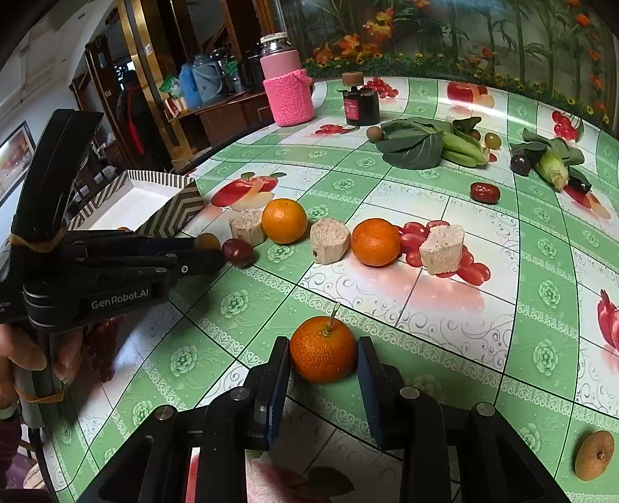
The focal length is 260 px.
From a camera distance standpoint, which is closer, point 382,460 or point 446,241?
point 382,460

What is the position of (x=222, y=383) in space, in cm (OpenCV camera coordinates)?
(-4.9, 7.1, 12.2)

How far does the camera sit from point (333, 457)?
0.09 metres

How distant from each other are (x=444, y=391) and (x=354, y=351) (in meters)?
0.05

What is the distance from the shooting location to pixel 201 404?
0.369ft

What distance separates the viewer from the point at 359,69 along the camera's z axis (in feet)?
3.27

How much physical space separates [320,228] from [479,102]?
0.43 metres

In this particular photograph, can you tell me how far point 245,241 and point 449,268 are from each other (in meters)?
0.15

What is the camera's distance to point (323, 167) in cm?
27.7

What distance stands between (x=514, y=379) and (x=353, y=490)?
99mm

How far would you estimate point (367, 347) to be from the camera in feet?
0.34

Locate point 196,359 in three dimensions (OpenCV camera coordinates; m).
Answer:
(-0.070, 0.064, 0.135)

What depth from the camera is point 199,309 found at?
164 mm

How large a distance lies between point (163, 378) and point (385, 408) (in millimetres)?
135

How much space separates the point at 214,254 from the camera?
183 mm

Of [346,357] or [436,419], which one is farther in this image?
[346,357]

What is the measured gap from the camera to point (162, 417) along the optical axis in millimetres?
58

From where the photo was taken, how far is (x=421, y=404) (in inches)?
2.50

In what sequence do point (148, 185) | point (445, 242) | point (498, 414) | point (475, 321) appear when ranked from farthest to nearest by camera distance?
point (148, 185) → point (445, 242) → point (475, 321) → point (498, 414)

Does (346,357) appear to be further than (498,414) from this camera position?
Yes

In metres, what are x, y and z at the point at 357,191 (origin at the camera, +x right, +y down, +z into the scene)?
(0.043, -0.055, 0.228)

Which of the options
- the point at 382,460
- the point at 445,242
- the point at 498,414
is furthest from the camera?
the point at 445,242

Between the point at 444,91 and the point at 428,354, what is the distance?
1.559 ft
